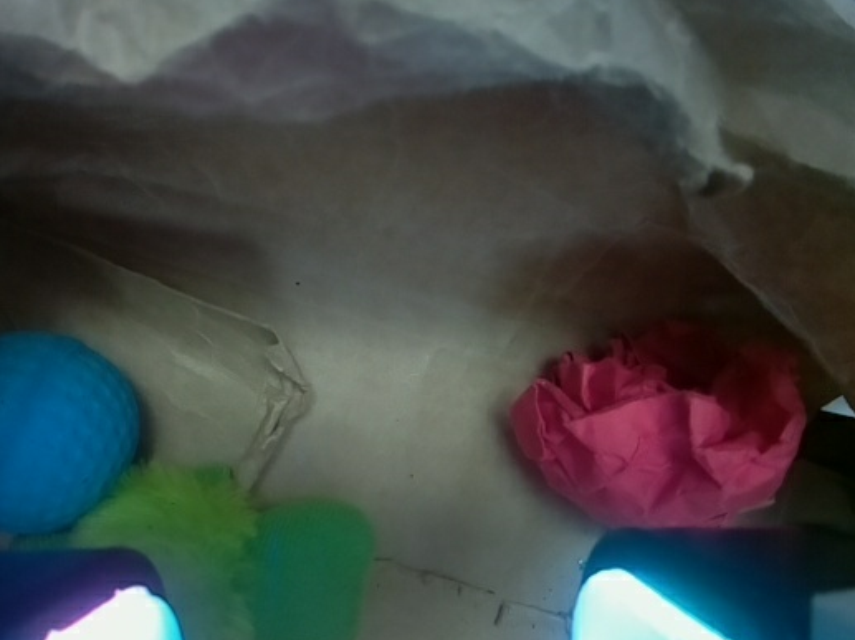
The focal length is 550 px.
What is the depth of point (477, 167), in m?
0.106
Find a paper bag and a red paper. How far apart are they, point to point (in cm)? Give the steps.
Paper bag: pixel (401, 184), depth ≈ 11.4 cm
Red paper: pixel (659, 429), depth ≈ 10.1 cm
Gap across the image ≈ 7.0 cm
Depth gap = 11.4 - 10.1 = 1.3 cm
Straight-line distance = √(gap across the image² + depth gap²) = √(7.0² + 1.3²) = 7.1 cm
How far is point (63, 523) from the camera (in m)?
0.106
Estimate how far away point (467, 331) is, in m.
0.141
